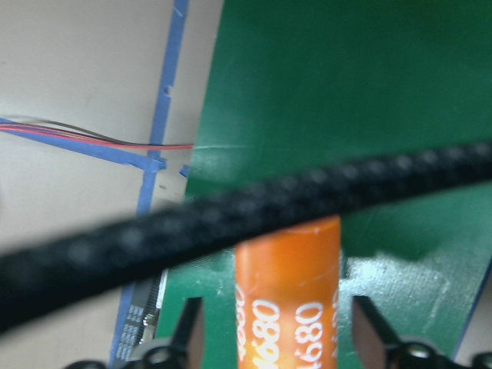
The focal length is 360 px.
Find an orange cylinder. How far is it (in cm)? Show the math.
Location: (287, 267)
Edges: (236, 292), (337, 292)
Span in pixels = 337 − 236 = 101 px
True span ≈ 4.2 cm
Depth = focal length × true span / span in pixels = 360 × 4.2 / 101 = 15.0 cm
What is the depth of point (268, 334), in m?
0.147
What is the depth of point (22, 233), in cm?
28.4
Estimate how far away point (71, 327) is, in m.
0.294
